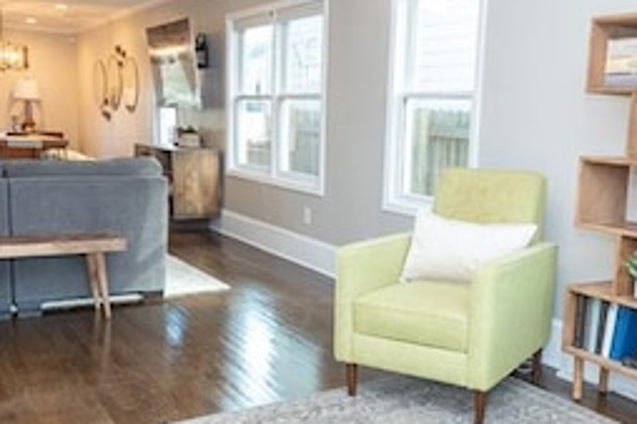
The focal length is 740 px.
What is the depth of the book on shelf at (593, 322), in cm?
307.2
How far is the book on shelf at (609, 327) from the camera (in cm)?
299.6
